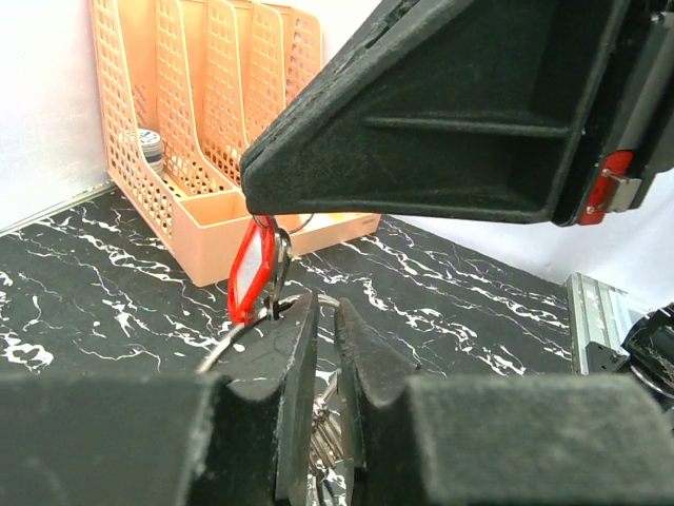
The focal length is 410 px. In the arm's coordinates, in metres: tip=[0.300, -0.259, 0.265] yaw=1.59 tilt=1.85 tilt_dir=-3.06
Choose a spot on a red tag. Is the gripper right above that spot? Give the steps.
Red tag: pixel (254, 263)
Spot straight below the gripper: (324, 308)
Gap right in the picture ≈ -0.026 m
Gap up in the picture ≈ -0.009 m (measured parallel to the ground, though from here the point appears above the landing spot)
Picture right, in the arm's axes = (cos(yaw), sin(yaw)) = (cos(1.59), sin(1.59)) = (-0.019, 1.000)
Picture up, in the arm's axes = (-sin(yaw), cos(yaw)) = (-1.000, -0.019)
Move = gap right · picture right + gap up · picture up = -0.026 · (-0.019, 1.000) + (-0.009) · (-1.000, -0.019) = (0.009, -0.026) m
Target = tip + move = (0.300, -0.259) + (0.009, -0.026) = (0.309, -0.285) m
Distance to move = √(0.009² + (-0.026)²) = 0.028 m
Lined up (within 0.02 m)? 0.028 ≥ 0.02, so no
